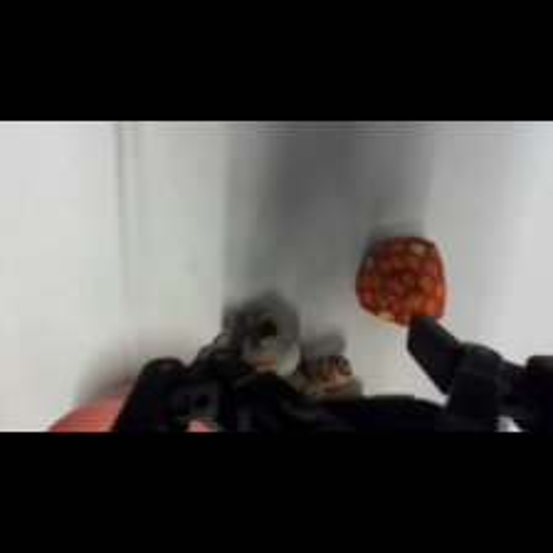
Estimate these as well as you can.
Input: Give me the depth of the point at x=497, y=280.
[A] 4.7 inches [B] 10.3 inches
Output: B
Input: What distance separates the ball at x=401, y=280 from the camera?
[A] 8.6 inches [B] 15.1 inches
Output: A
Input: How far is the pink bowl at x=87, y=418 from me, looking through this camera?
[A] 10.1 inches [B] 6.1 inches
Output: A
